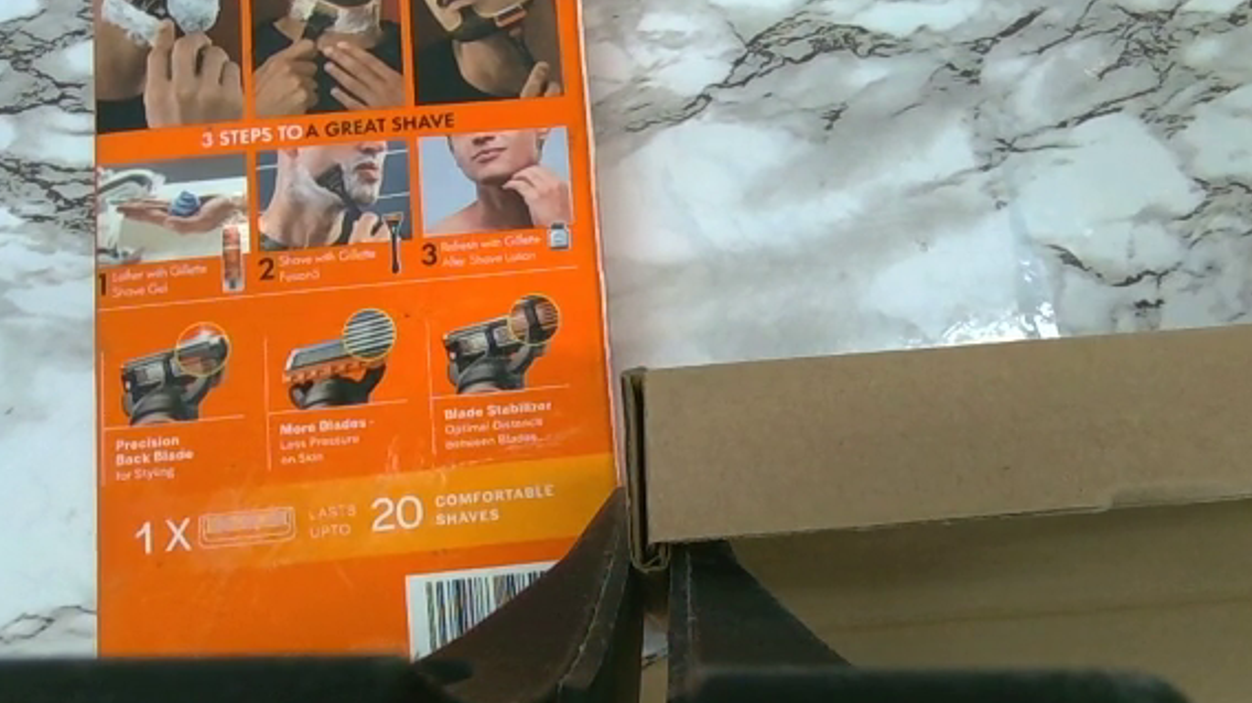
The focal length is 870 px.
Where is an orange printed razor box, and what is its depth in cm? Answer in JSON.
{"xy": [355, 424], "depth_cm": 16.4}
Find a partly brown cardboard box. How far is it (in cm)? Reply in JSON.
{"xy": [1092, 501], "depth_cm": 10.1}
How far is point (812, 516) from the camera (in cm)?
10.3
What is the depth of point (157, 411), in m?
0.164
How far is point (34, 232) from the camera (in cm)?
19.3
